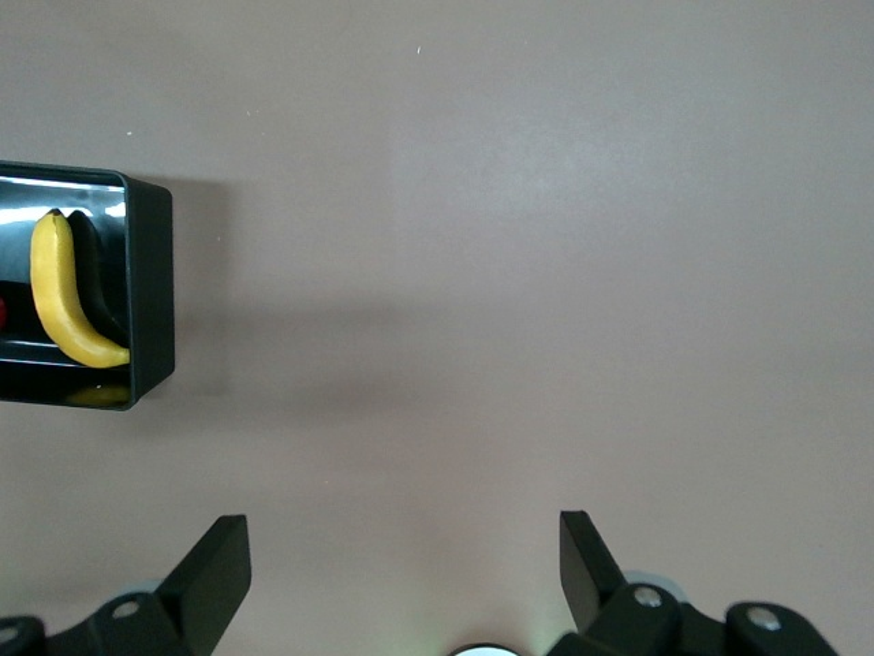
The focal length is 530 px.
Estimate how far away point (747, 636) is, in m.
0.09
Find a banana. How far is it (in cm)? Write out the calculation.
Location: (68, 327)
Edges: (34, 229), (99, 366)
Size in pixels = √((99 - 34)² + (366 - 229)²) = 152 px
Real size ≈ 16.2 cm
Depth = focal length · real size / size in pixels = 530 · 16.2 / 152 = 56.5 cm
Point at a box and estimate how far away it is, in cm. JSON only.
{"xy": [129, 211], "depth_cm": 50.2}
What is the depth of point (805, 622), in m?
0.10
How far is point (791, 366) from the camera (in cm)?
61.2
